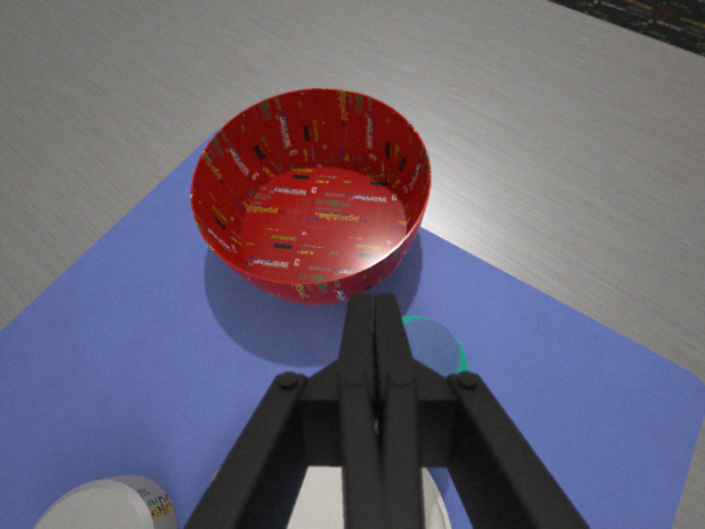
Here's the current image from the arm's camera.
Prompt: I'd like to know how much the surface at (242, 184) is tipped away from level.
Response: 77 degrees

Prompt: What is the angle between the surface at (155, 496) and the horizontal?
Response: 90 degrees

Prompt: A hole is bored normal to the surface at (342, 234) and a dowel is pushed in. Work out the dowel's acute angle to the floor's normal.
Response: 0 degrees

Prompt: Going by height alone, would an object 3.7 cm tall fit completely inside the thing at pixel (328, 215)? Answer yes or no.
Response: yes

